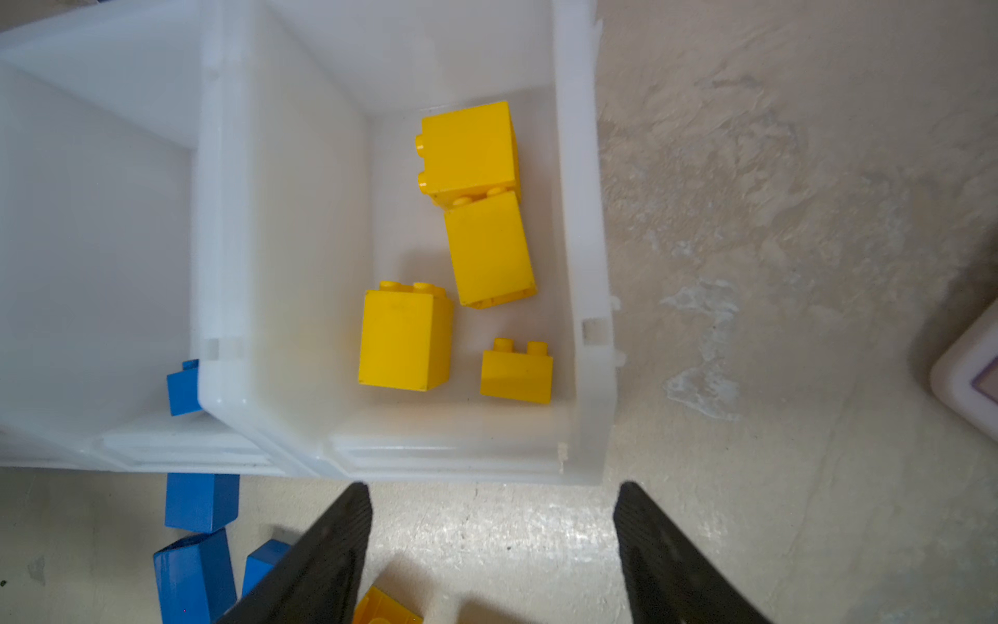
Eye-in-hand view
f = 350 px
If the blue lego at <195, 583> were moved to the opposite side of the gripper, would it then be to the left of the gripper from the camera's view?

no

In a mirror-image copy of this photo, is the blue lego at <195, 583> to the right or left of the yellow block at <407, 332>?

right

